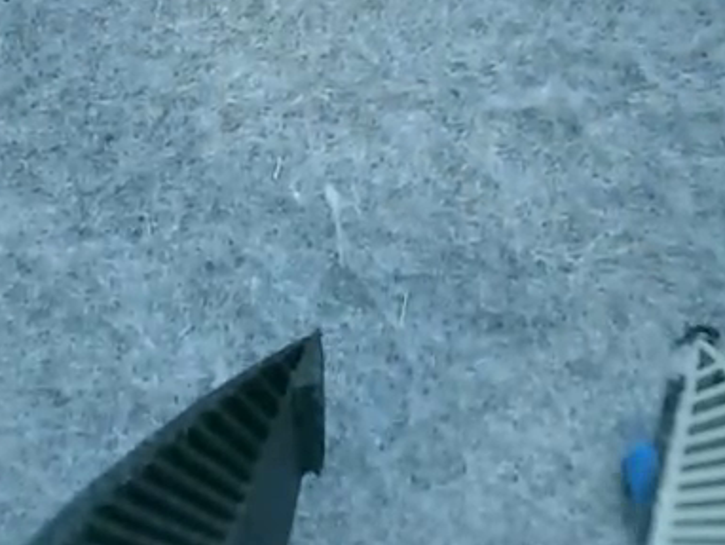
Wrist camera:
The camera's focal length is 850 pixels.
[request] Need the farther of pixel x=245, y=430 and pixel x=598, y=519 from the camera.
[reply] pixel x=598, y=519
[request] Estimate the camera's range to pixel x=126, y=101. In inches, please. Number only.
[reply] 7.3
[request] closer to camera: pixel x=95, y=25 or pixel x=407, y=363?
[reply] pixel x=407, y=363
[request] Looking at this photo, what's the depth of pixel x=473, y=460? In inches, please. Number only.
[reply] 6.2
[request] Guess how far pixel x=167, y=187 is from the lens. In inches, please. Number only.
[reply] 7.0
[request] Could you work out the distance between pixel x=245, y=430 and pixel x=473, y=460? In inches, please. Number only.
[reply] 2.4
